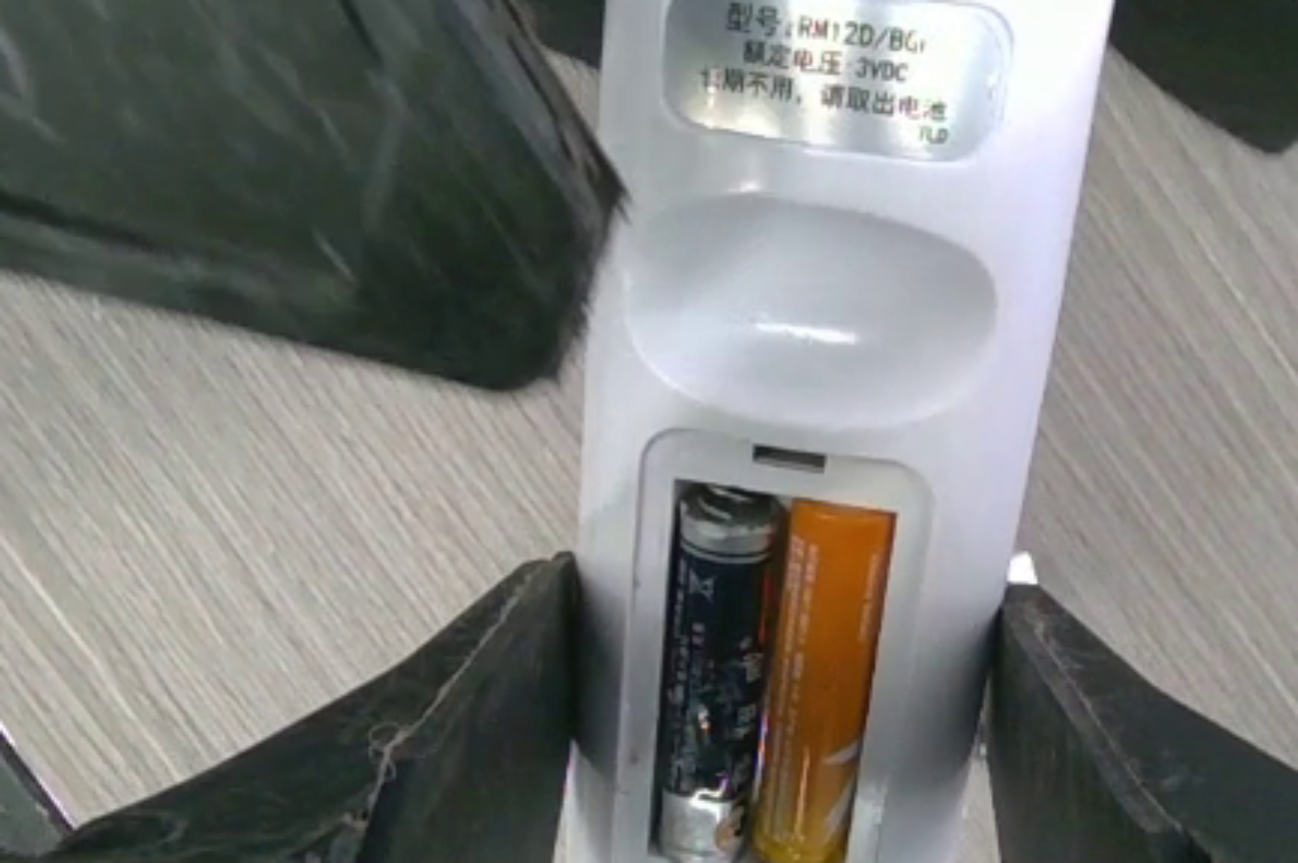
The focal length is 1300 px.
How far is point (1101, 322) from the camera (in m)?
0.347
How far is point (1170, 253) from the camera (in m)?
0.348
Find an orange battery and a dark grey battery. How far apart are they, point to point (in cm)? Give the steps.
Orange battery: at (840, 534), depth ≈ 12.4 cm
Dark grey battery: at (717, 654), depth ≈ 13.0 cm
Difference across the image ≈ 1.7 cm
Depth difference = 13.0 - 12.4 = 0.6 cm
Straight-line distance = √(difference across the image² + depth difference²) = √(1.7² + 0.6²) = 1.8 cm
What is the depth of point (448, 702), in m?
0.101
